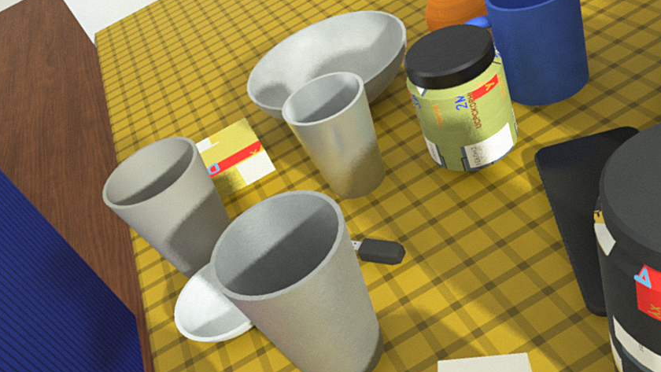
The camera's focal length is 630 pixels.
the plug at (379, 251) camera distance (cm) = 45.0
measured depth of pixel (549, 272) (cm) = 39.9
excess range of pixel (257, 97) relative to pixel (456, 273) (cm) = 21.0
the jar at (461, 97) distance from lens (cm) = 44.4
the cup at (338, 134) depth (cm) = 47.1
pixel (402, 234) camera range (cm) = 47.1
